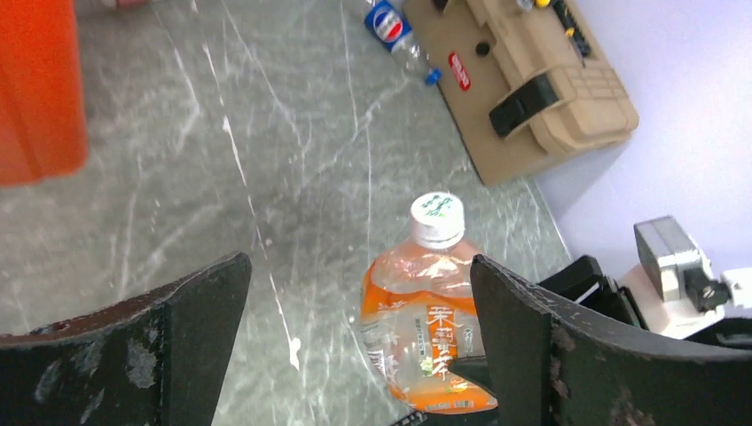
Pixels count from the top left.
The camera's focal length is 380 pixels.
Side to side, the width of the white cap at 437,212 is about 0.030 meters.
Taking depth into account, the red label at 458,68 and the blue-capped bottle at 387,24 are 0.147 meters apart.
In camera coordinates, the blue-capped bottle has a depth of 0.672 meters.
